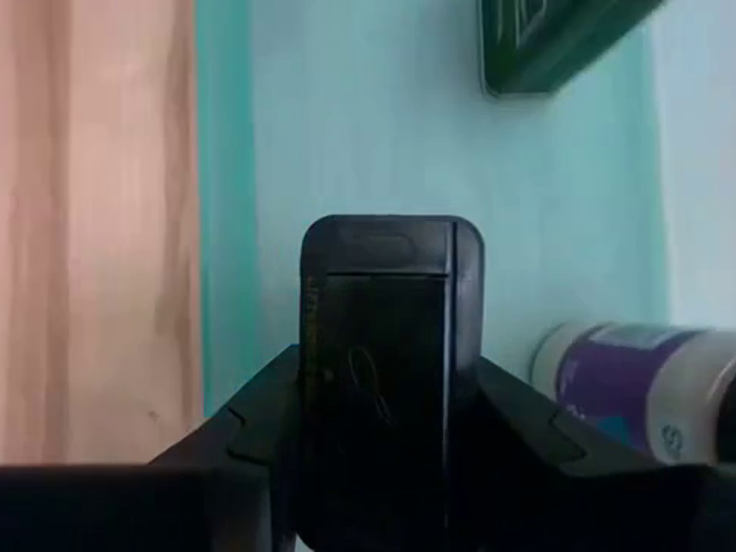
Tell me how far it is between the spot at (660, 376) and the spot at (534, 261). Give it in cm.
~7.7 cm
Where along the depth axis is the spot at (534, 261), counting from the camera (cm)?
~20.5 cm
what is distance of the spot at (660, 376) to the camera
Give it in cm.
~13.5 cm
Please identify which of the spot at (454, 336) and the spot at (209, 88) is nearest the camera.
the spot at (454, 336)
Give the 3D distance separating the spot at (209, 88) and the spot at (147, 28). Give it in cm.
~3.5 cm
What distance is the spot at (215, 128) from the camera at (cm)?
~19.3 cm
